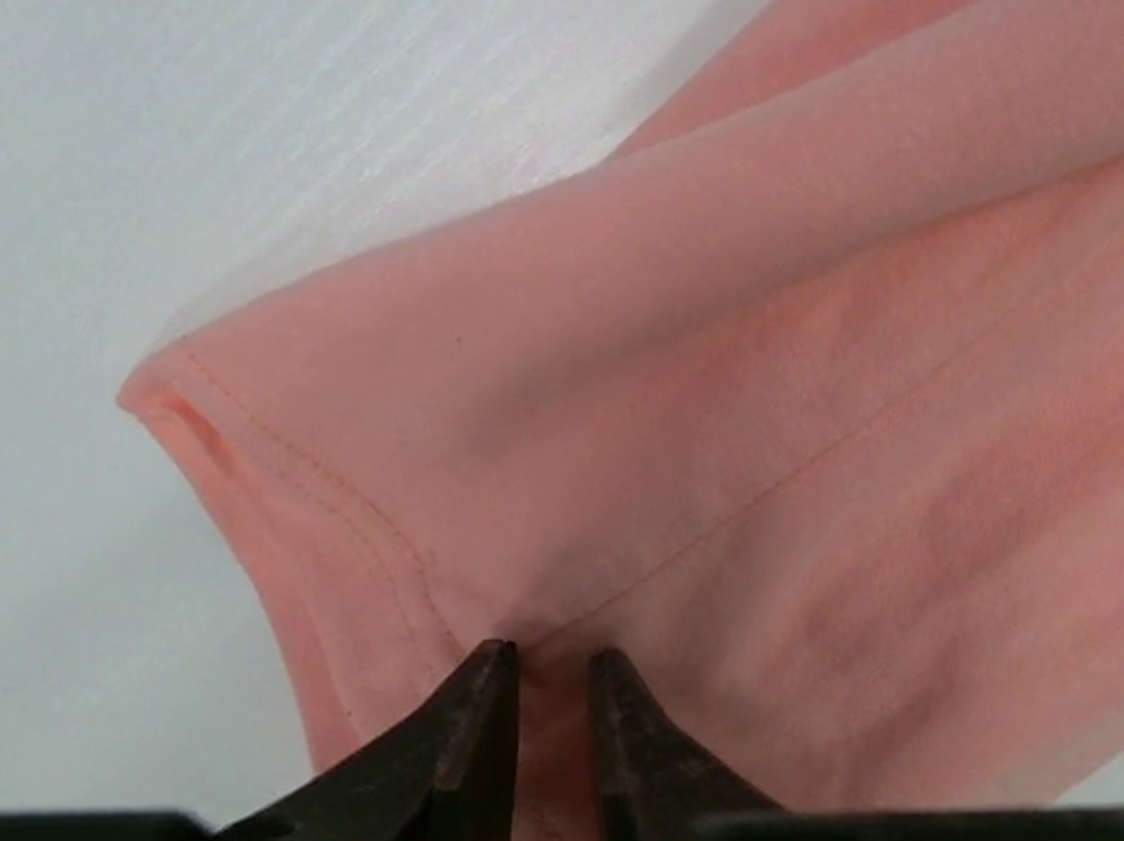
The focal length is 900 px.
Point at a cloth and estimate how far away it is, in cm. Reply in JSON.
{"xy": [881, 402], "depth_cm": 12.3}
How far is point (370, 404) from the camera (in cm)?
13.7
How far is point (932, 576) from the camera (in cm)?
12.9
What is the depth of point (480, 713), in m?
0.109
